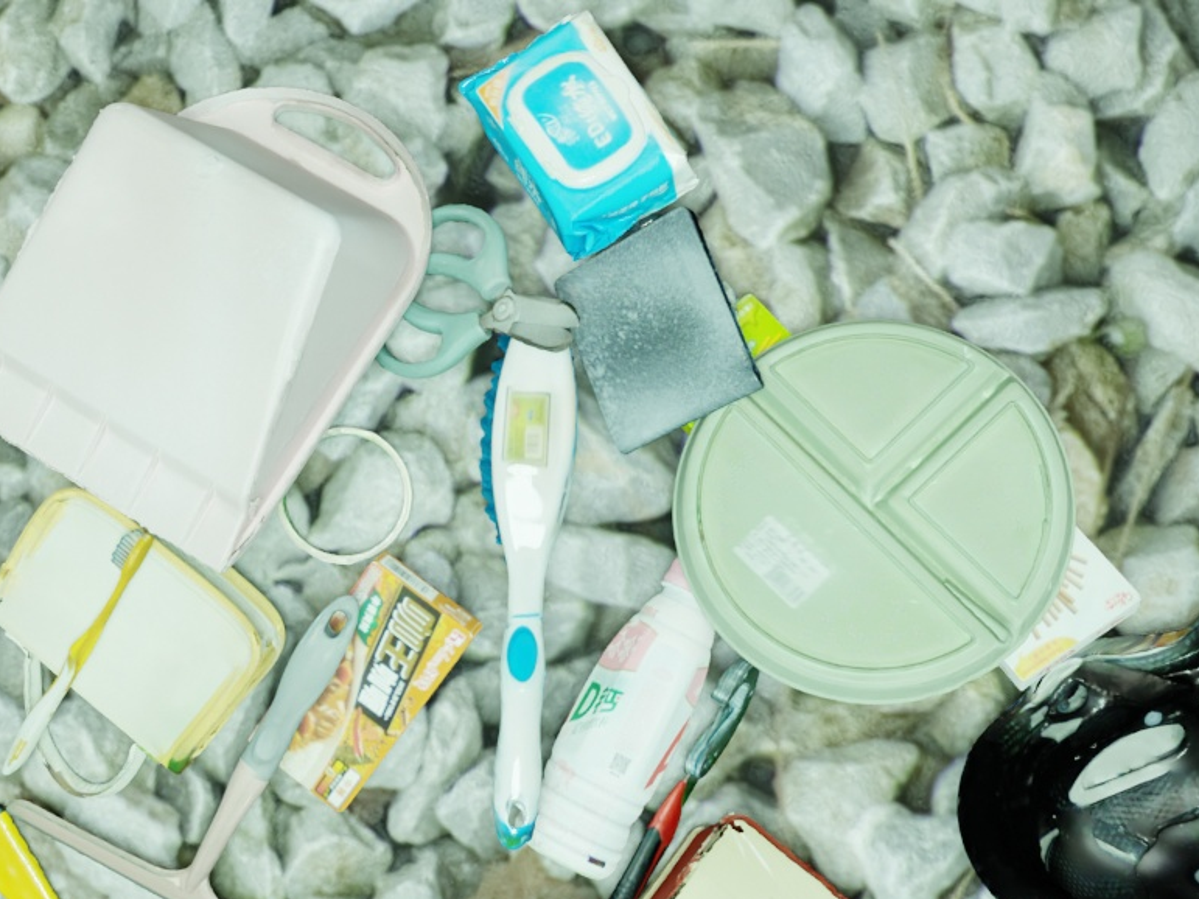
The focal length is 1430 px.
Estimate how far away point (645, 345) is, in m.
0.839
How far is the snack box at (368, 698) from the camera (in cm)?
86.6
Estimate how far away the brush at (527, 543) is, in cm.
84.6
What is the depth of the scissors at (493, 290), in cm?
84.6
